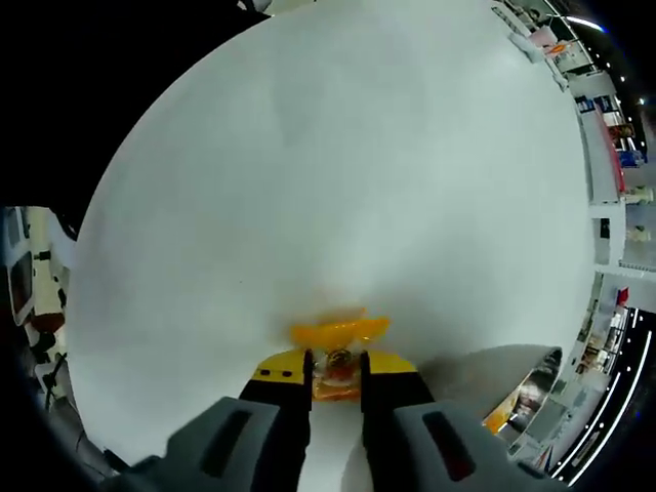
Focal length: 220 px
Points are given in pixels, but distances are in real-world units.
(1) How much is the distance from the point at (252,144) to the point at (233,195)?
Solution: Approx. 1.2 inches.
(2) How far is the point at (317,284) from me, looking through this camera?
Solution: Approx. 4.7 inches.
(3) Tell me the distance from the viewpoint to the point at (233,195).
Solution: Approx. 4.1 inches.
(4) Guess how far the point at (452,335) is from the lens.
Solution: Approx. 5.8 inches.
